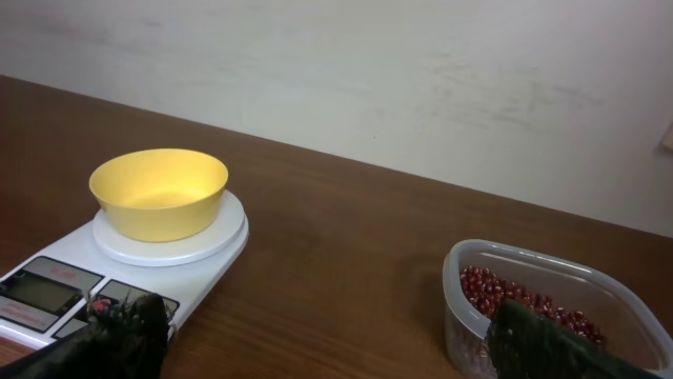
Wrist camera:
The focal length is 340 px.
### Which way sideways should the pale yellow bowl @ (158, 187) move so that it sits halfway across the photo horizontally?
right

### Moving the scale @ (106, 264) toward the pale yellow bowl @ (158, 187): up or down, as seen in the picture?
up

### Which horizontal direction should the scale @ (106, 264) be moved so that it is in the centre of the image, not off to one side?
right

